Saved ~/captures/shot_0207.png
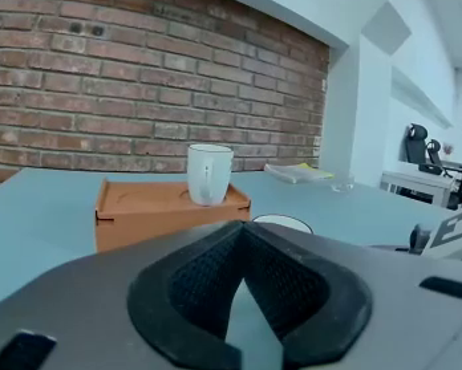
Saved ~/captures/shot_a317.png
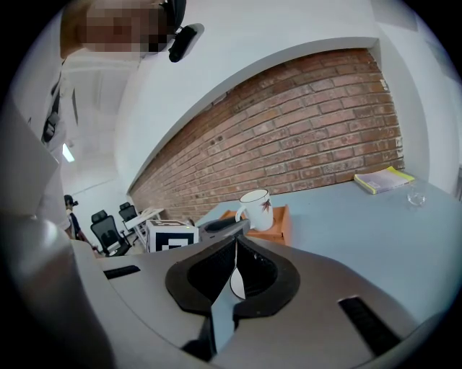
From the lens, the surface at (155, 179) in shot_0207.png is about 61.6 centimeters away.
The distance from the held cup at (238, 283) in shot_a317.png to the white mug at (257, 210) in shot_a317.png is 18.5 centimeters.
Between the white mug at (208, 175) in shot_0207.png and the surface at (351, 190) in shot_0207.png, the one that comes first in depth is the white mug at (208, 175) in shot_0207.png.
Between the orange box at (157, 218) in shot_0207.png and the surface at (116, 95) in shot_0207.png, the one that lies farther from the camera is the surface at (116, 95) in shot_0207.png.
